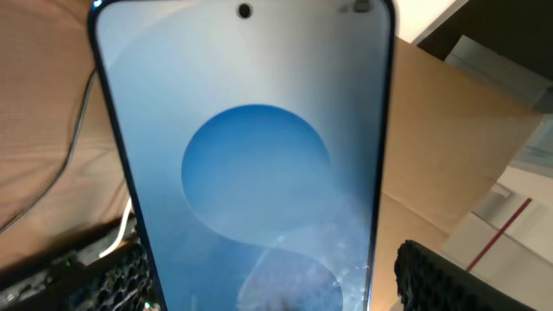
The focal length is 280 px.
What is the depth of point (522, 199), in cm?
221.6
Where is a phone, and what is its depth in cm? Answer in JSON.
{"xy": [270, 216], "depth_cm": 8.7}
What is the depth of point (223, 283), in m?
0.094
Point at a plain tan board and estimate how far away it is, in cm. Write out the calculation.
Pixel: (460, 128)
Endpoints: (401, 202), (469, 79)
Span in the image = √((469 - 401)² + (202 - 79)²) = 141 px
Physical span ≈ 39.0 cm
Depth = focal length · physical span / span in the image = 280 · 39.0 / 141 = 77.4 cm
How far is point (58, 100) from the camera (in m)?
0.326
